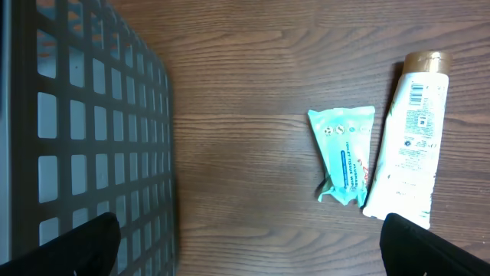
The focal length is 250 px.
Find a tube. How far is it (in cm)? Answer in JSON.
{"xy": [400, 195], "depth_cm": 30.6}
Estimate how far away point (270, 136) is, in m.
0.357
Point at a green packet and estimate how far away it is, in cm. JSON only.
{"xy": [341, 125], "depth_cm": 31.5}
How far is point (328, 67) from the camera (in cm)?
34.8
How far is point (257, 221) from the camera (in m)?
0.357
